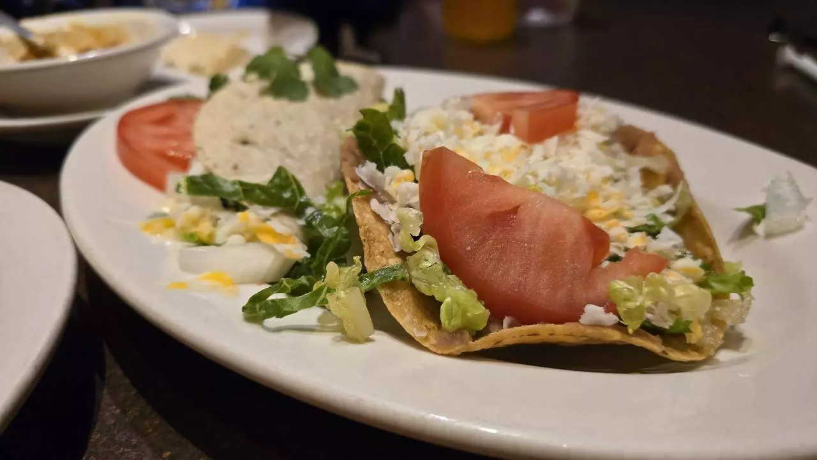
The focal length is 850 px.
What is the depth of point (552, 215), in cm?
28.4
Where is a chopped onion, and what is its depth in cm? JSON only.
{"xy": [237, 261], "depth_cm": 30.5}
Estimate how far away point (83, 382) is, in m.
0.291
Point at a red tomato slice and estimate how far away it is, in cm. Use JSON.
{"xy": [518, 242], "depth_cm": 28.3}
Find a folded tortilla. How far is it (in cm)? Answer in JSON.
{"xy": [461, 341], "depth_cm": 26.8}
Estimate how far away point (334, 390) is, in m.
0.239
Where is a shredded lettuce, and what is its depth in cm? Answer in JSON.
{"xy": [313, 290], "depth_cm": 28.7}
